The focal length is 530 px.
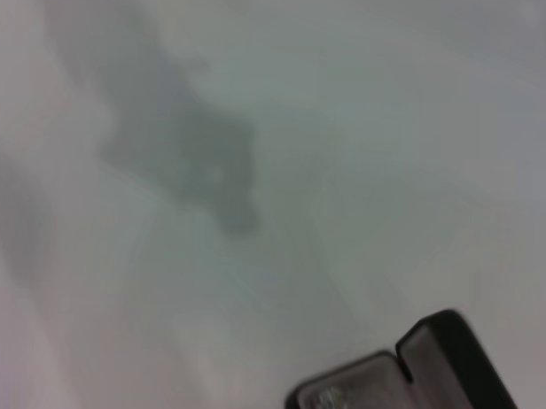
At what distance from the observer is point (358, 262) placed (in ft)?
1.02

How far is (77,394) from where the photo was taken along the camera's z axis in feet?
0.71

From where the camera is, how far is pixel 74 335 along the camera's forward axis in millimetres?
227

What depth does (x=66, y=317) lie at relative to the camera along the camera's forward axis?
0.752ft

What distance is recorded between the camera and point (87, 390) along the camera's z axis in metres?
0.22

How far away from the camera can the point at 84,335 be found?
228mm

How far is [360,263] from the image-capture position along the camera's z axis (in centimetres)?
31.2

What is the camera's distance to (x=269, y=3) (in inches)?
16.22
